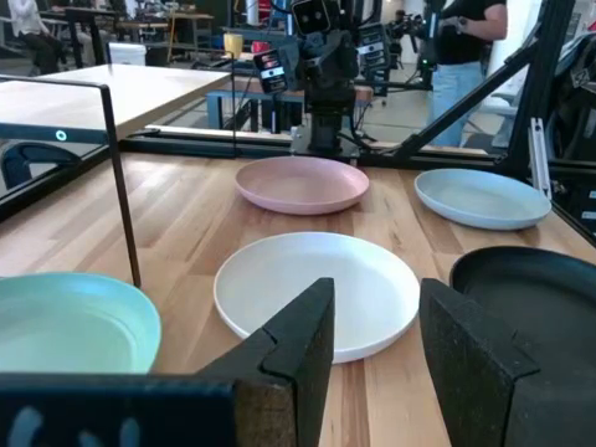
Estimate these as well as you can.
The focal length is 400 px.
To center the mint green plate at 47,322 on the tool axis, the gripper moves 25.1 cm left and 12.6 cm down.
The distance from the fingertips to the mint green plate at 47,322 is 33.2 cm.
